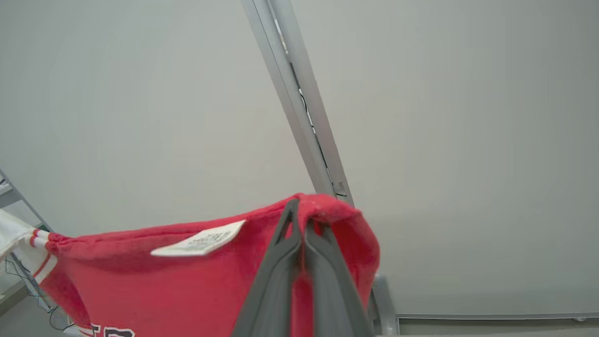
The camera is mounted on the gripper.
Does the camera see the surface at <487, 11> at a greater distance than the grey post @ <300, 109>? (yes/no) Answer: No.
